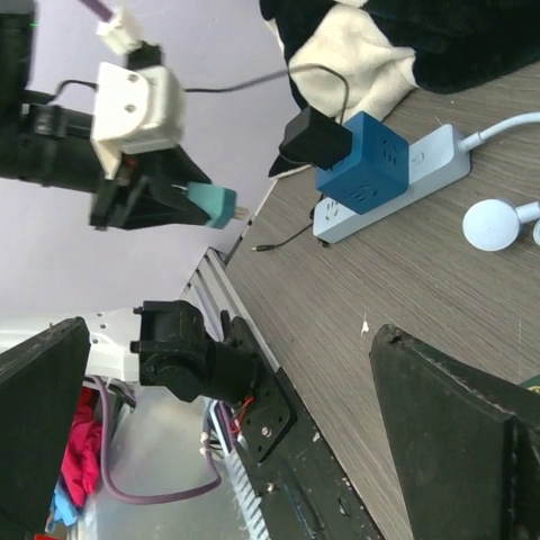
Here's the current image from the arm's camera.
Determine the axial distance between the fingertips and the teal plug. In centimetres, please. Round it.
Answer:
24 centimeters
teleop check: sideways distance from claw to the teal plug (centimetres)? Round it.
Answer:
left by 2 centimeters
